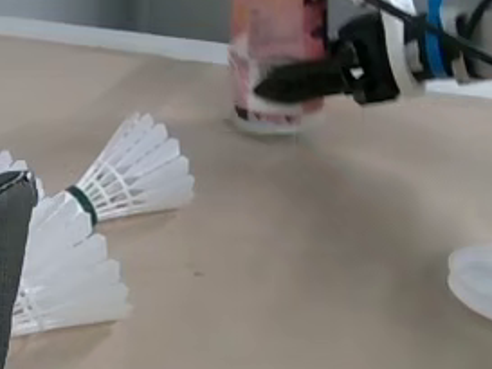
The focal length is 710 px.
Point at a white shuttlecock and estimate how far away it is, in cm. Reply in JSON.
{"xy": [139, 175], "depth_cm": 39.8}
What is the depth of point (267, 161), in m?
0.464
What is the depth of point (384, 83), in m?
0.463
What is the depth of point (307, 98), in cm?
49.2
